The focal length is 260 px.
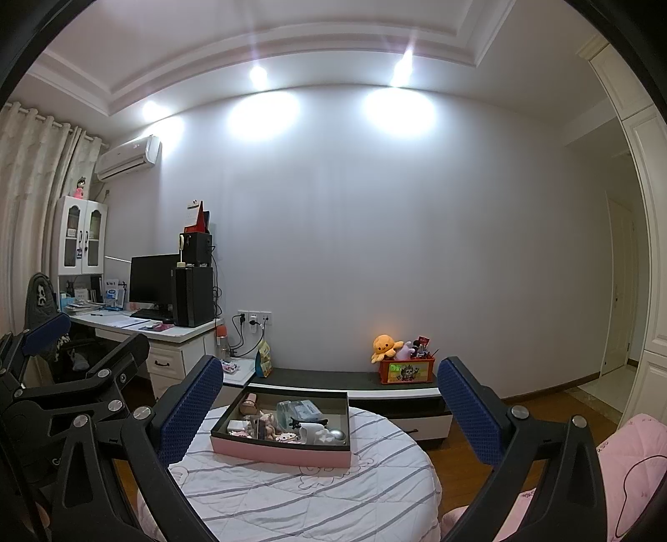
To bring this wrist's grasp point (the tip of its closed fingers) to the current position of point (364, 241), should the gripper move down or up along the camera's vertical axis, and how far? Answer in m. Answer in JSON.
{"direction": "up", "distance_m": 0.319}

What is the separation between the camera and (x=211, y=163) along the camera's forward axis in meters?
1.667

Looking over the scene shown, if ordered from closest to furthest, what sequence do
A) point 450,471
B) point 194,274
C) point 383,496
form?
point 383,496, point 450,471, point 194,274

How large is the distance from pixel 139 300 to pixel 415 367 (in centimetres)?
198.3

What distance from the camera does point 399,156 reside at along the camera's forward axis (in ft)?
5.189

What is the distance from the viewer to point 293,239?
5.387 feet

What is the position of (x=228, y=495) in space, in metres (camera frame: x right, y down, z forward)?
(-0.166, 0.347, 0.296)

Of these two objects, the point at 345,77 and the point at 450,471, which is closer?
the point at 450,471

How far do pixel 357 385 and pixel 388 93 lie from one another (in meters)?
2.118

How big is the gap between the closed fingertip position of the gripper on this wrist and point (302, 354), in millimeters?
1606

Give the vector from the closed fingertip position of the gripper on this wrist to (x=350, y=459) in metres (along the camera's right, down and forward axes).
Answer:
(0.040, 0.285, 0.268)

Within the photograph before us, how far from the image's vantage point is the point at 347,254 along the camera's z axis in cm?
162.5

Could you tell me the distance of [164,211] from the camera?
67.18 inches

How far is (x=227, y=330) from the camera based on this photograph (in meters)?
1.685

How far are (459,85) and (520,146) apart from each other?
0.735 metres

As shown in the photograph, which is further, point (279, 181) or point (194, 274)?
point (279, 181)

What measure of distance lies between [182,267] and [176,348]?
1.602 ft

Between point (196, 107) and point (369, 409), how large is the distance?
8.850 feet

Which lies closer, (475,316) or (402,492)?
(402,492)

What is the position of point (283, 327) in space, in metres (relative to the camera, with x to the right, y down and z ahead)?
(-0.296, 0.276, 1.669)

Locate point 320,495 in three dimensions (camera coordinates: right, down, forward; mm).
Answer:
(-13, 348, 322)

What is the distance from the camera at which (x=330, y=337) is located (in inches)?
65.08

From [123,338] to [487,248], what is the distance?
2.480 metres

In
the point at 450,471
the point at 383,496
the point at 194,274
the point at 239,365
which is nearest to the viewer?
the point at 383,496

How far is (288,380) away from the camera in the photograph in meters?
1.485

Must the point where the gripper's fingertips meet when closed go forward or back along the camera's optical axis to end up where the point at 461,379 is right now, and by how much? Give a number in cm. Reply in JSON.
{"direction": "back", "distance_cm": 2.6}

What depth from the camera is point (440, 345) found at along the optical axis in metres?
1.611
